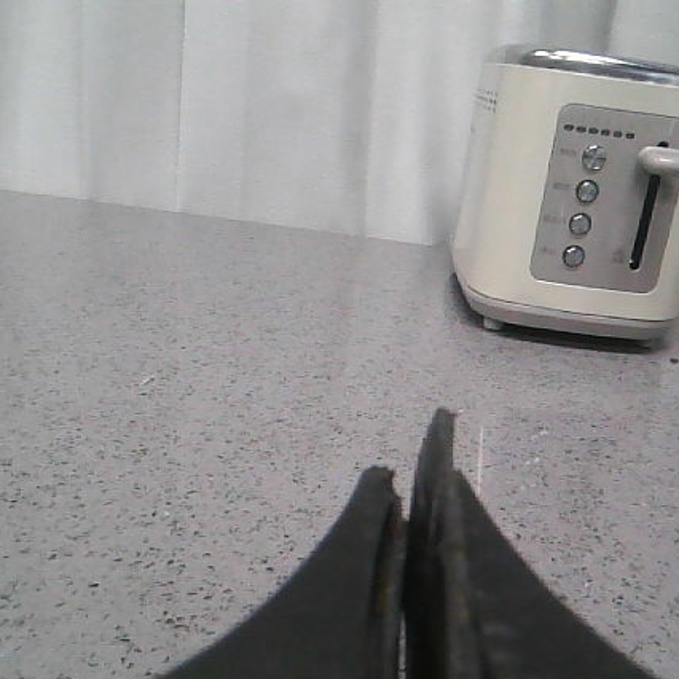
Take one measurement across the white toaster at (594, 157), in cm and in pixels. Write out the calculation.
Physical size ≈ 16.6 cm
Endpoints: (567, 330), (610, 57)
Size in pixels = √((610 − 567)² + (330 − 57)²) = 276 px
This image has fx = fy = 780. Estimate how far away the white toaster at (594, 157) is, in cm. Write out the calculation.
Distance = focal length × physical size / size in pixels = 780 × 16.6 / 276 = 46.9 cm
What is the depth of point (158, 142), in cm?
72.9
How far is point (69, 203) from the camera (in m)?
0.732
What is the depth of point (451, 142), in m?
0.741
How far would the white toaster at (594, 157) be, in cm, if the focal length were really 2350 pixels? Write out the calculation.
Distance = focal length × physical size / size in pixels = 2350 × 16.6 / 276 = 141.3 cm
